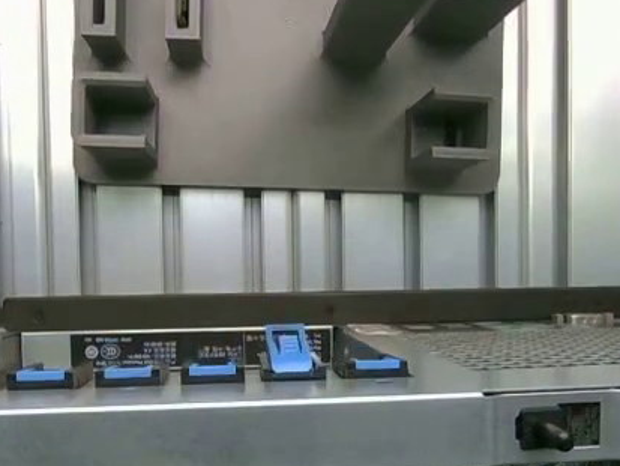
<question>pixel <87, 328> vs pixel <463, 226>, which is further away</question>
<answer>Pixel <463, 226></answer>
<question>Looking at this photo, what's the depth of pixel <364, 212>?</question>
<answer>0.304 metres</answer>
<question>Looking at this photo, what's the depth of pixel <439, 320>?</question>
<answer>0.284 metres</answer>
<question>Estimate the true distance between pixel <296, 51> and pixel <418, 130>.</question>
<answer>0.071 metres</answer>
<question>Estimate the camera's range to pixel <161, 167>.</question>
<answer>0.289 metres</answer>
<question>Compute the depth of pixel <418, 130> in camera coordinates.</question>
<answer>0.298 metres</answer>
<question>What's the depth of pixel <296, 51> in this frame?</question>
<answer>0.299 metres</answer>
